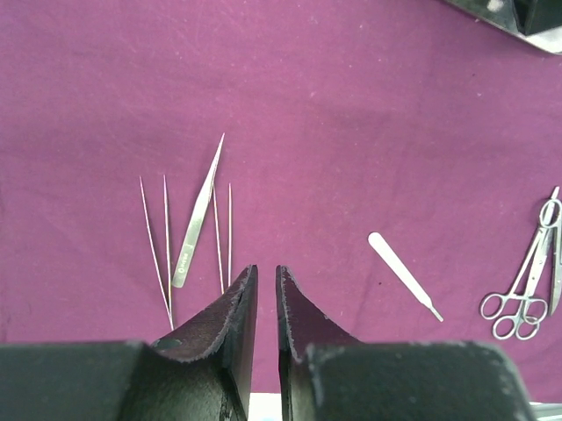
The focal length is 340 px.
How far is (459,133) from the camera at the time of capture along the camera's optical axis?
0.28 metres

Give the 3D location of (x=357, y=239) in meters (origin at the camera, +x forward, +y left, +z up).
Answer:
(0.297, -0.062, -0.023)

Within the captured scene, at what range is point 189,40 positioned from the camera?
0.23 m

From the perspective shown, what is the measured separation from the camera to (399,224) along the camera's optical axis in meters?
0.30

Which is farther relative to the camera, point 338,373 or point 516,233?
point 516,233

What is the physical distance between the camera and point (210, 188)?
26.5cm

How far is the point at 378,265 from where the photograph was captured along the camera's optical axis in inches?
12.10

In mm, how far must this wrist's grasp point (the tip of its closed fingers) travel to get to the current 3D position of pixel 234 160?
135

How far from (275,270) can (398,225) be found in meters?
0.11

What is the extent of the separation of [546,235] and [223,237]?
303mm

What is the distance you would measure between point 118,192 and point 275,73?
0.483 ft

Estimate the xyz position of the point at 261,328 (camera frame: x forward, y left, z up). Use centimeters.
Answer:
(30.9, 2.3, -10.4)

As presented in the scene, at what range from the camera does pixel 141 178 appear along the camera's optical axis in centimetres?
25.6

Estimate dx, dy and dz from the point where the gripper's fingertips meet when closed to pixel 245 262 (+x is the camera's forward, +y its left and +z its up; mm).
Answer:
(140, 27, -17)

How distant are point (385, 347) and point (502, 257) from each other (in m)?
0.35

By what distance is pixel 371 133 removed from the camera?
27.2 centimetres

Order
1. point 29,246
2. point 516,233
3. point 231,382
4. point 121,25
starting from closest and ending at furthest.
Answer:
point 231,382 → point 121,25 → point 29,246 → point 516,233

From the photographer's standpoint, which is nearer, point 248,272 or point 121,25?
point 248,272

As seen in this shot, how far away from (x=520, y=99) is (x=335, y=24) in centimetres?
16.8

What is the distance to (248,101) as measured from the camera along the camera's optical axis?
251 millimetres

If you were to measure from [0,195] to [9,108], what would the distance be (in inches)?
2.48

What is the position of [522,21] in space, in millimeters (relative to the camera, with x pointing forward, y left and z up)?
(222, -154, 126)

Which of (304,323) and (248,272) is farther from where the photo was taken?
(248,272)

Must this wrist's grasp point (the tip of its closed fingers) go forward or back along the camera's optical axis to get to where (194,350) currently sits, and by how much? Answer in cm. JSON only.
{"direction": "back", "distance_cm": 8.2}

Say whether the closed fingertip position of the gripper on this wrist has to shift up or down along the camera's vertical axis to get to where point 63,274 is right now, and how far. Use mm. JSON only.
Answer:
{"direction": "down", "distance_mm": 25}

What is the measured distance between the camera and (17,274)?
0.26 meters

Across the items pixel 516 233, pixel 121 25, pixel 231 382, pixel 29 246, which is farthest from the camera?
pixel 516 233
